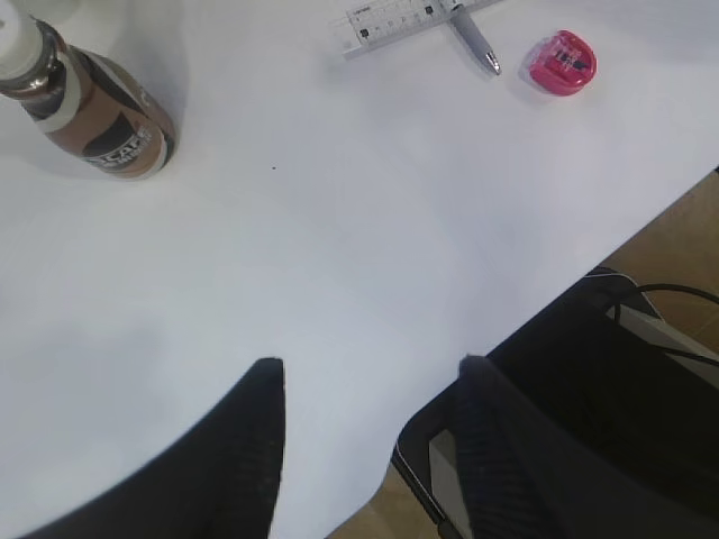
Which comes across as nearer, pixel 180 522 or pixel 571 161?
pixel 180 522

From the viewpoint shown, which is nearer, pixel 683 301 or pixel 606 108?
pixel 606 108

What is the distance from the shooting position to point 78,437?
0.37 meters

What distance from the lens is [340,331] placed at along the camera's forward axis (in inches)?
14.99

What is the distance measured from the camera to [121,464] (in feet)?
1.21

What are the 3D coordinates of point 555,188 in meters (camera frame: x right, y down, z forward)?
(0.138, -0.045, 0.393)

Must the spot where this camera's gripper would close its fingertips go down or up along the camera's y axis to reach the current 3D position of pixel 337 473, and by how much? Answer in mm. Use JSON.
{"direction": "down", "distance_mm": 118}

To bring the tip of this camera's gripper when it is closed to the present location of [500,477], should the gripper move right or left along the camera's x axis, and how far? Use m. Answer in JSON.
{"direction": "right", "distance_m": 0.020}

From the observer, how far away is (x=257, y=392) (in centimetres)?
9.9

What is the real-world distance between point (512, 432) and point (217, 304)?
1.043 feet

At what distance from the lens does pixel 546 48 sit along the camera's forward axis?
0.39 metres

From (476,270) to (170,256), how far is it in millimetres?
213

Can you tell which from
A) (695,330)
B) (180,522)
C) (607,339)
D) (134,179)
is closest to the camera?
(180,522)

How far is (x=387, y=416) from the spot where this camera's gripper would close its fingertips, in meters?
0.27

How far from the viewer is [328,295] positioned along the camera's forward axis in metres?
0.38

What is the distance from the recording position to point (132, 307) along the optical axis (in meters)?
0.38

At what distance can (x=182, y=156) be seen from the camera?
0.39 metres

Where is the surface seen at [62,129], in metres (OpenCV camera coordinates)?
(-0.153, -0.063, 0.287)

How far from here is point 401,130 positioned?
0.39 meters

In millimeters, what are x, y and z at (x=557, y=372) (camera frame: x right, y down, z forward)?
(231, 141, 650)

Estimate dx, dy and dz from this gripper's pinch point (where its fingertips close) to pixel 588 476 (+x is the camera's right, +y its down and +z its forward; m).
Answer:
(0.028, -0.002, -0.046)

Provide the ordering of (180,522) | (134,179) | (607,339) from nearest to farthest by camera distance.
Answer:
(180,522), (134,179), (607,339)

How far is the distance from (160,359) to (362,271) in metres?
0.15

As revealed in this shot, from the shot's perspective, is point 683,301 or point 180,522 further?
point 683,301

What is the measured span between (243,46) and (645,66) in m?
0.29

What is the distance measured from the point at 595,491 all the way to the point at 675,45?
16.86 inches

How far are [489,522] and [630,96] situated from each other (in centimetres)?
38.4
